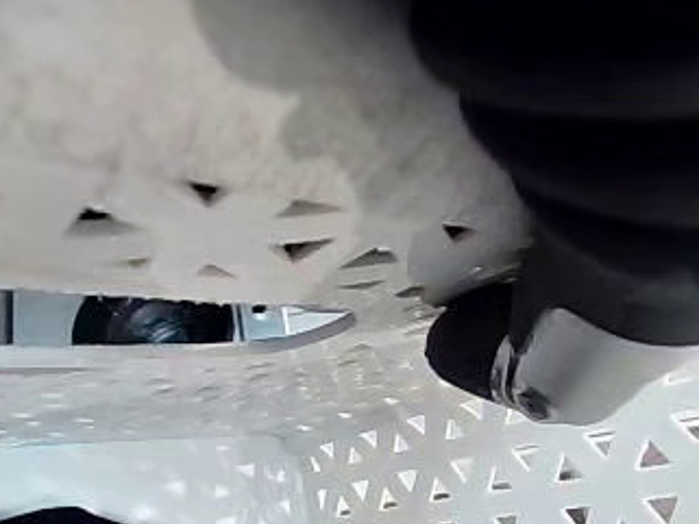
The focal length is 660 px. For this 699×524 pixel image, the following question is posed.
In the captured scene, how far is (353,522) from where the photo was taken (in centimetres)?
25.8

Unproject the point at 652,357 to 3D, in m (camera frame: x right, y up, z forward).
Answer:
(0.037, -0.012, 0.080)

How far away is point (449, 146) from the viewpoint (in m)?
0.072

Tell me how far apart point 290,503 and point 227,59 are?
256mm

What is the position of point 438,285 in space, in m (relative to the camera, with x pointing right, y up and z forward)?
(0.013, -0.004, 0.100)

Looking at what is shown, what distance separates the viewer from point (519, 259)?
0.326 ft

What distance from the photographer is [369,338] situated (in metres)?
0.137

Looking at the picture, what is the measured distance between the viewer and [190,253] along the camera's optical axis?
0.079 m

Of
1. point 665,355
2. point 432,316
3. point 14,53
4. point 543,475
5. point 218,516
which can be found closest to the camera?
point 14,53

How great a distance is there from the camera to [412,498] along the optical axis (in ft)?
0.744

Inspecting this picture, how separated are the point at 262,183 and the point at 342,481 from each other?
0.715ft

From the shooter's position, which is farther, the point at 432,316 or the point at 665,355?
the point at 432,316

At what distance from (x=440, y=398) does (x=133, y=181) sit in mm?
168

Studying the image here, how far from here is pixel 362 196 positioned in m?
0.076

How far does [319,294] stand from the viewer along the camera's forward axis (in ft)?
0.313

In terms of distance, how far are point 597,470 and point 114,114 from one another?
0.477 feet

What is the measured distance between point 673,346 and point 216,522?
0.218m

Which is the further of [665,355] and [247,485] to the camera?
[247,485]

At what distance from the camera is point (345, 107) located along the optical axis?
2.50 inches

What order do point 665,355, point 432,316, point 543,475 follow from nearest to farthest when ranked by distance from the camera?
point 665,355, point 432,316, point 543,475

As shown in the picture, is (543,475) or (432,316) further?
(543,475)

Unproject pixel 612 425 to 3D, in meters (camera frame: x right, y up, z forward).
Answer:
(0.063, -0.039, 0.155)

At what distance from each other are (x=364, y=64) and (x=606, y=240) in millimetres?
30
